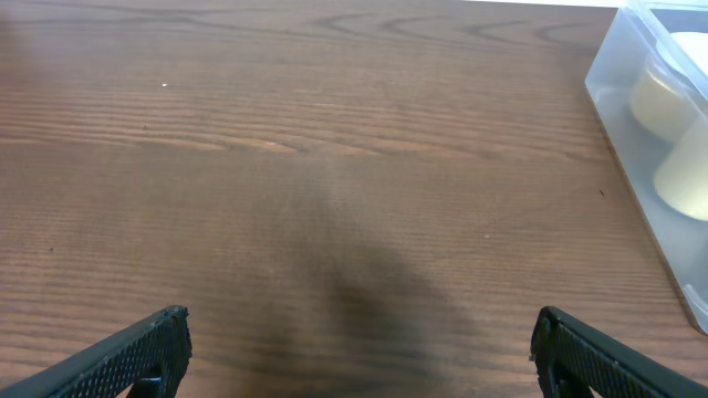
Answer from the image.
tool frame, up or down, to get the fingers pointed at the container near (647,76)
up
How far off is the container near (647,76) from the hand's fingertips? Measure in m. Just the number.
0.328
